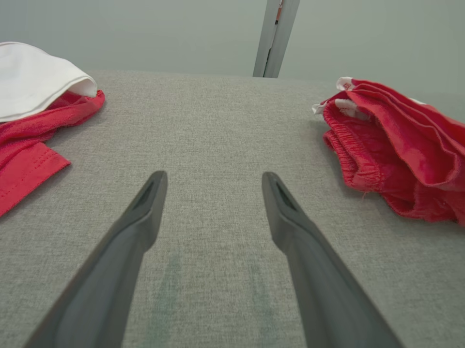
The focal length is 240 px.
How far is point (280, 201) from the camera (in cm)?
8.6
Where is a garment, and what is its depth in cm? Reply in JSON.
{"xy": [438, 168], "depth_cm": 14.4}
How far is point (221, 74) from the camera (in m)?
0.648
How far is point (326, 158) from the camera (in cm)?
22.0
